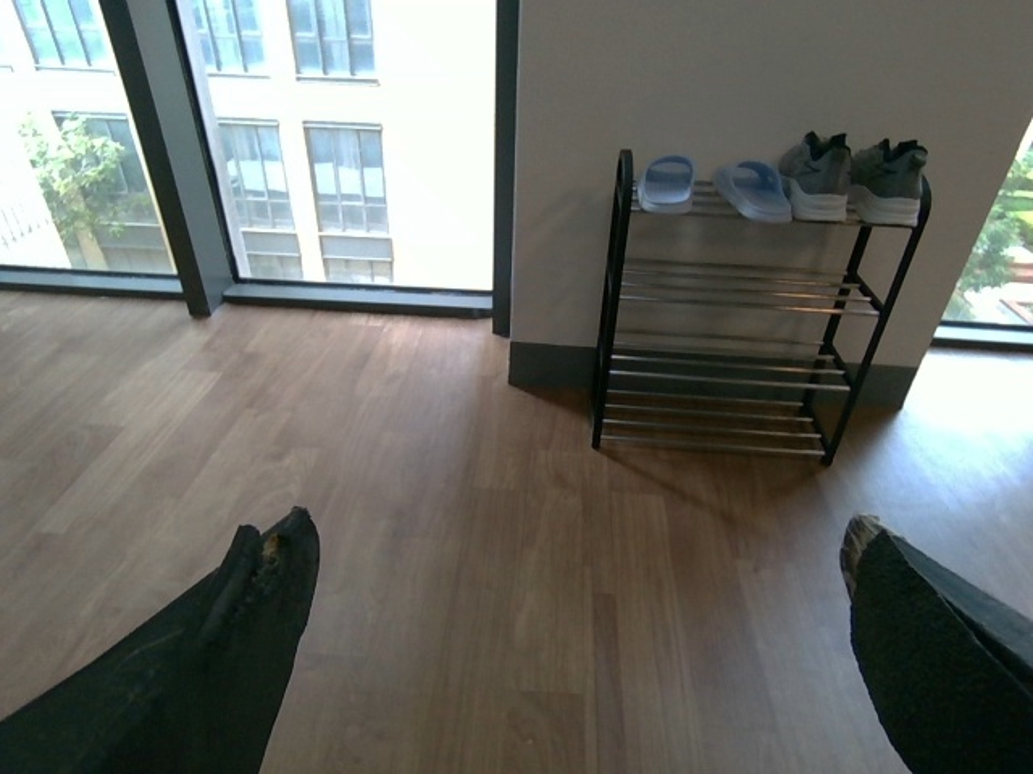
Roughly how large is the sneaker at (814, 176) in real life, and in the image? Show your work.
Real size ≈ 14.6 cm
Edge pixels: (814, 133), (814, 220)
Size in pixels = 220 - 133 = 87 px
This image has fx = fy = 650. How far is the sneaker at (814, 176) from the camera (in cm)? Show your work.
Depth = focal length · real size / size in pixels = 650 · 14.6 / 87 = 109.1 cm
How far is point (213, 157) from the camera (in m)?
1.697
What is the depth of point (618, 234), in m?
1.112
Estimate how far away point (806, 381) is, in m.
1.375
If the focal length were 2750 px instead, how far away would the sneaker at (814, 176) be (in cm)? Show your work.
Depth = focal length · real size / size in pixels = 2750 · 14.6 / 87 = 461.5 cm
